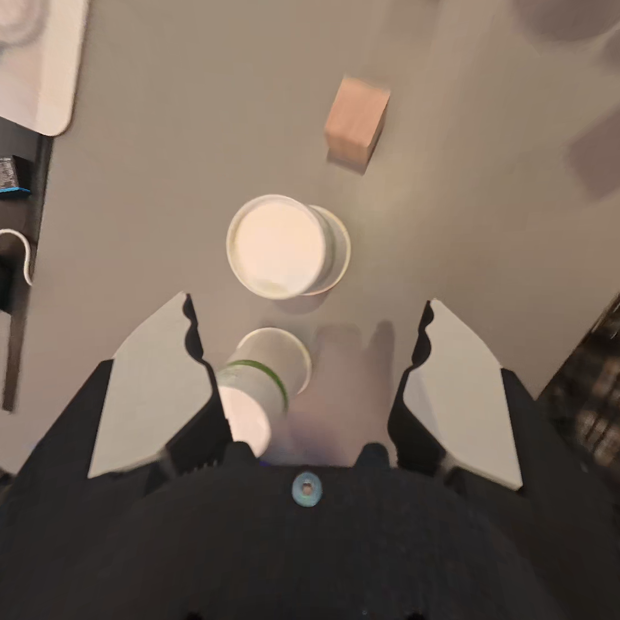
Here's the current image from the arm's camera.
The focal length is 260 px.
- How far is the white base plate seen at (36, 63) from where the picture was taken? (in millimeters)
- about 271 millimeters
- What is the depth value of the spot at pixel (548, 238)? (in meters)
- about 0.229 meters
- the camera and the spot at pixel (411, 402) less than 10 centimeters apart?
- yes
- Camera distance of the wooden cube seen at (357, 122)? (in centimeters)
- about 20.3 centimeters
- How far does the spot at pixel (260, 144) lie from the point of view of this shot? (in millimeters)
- about 254 millimeters
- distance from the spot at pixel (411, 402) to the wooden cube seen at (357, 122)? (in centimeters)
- about 21.7 centimeters
